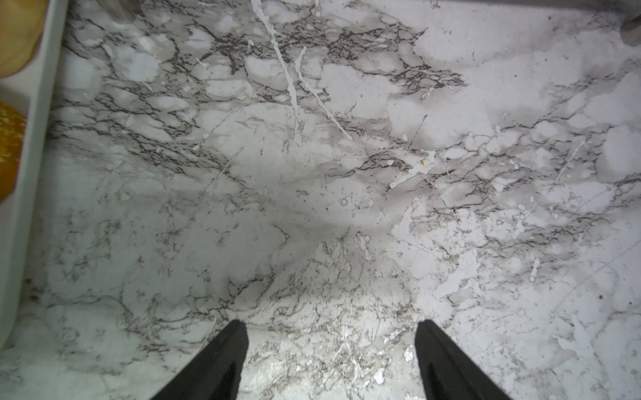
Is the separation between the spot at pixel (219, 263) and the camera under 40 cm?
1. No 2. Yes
2
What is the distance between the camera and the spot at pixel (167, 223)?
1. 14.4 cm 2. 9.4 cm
1
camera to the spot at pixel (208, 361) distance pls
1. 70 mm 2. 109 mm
1
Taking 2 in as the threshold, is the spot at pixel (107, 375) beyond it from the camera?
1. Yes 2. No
1
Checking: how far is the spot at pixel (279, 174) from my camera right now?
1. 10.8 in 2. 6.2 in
2
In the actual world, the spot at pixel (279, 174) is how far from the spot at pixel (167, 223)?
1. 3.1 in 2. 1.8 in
1
